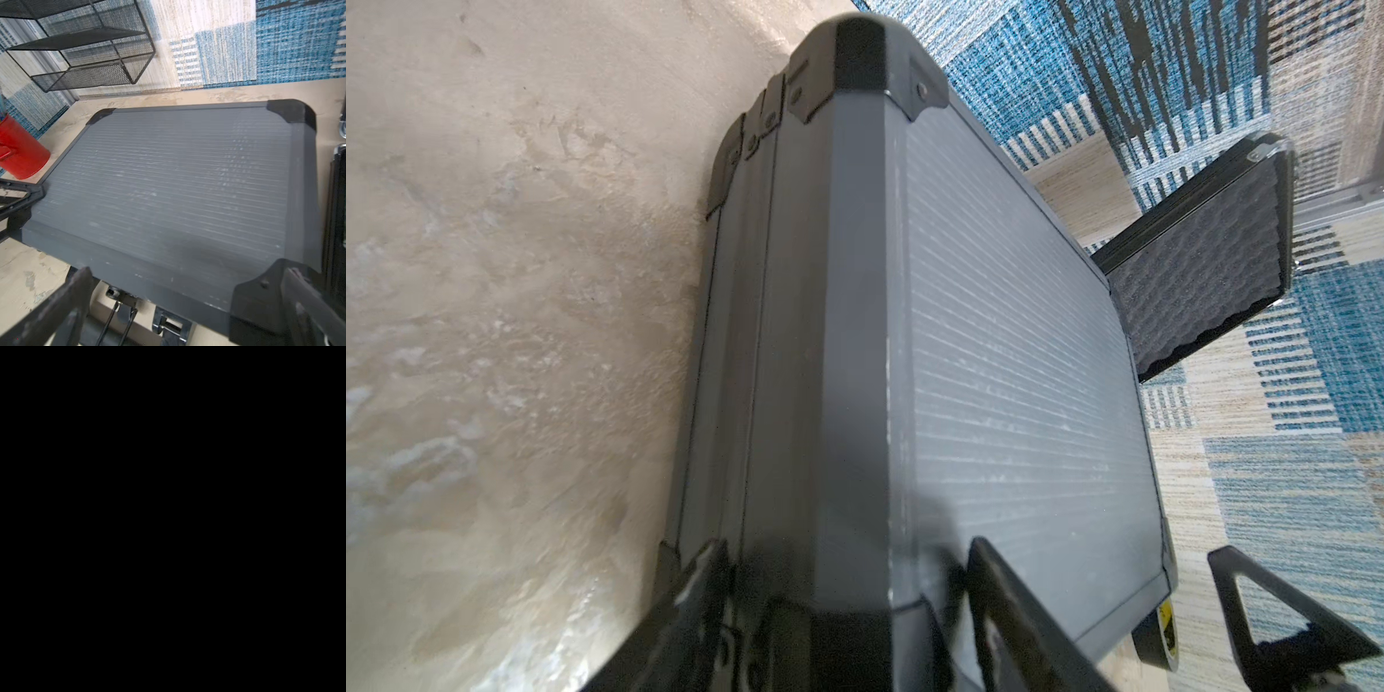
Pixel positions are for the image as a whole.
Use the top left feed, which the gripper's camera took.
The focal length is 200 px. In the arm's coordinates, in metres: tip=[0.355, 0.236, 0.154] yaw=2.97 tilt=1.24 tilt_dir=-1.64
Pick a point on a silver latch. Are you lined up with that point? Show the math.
Silver latch: pixel (169, 326)
Spot straight below the gripper: (206, 301)
Error right in the image ≈ -0.049 m
Error up in the image ≈ -0.002 m
Image right, in the arm's axes = (cos(yaw), sin(yaw)) = (cos(2.97), sin(2.97)) = (-0.985, 0.171)
Image up, in the arm's axes = (-sin(yaw), cos(yaw)) = (-0.171, -0.985)
Move = error right × image right + error up × image up = -0.049 × (-0.985, 0.171) + (-0.002) × (-0.171, -0.985) = (0.049, -0.006) m
Target = tip + move = (0.355, 0.236) + (0.049, -0.006) = (0.404, 0.230) m
Distance to move = √(0.049² + (-0.006)²) = 0.049 m
Lined up (within 0.02 m)? 0.049 ≥ 0.02, so no
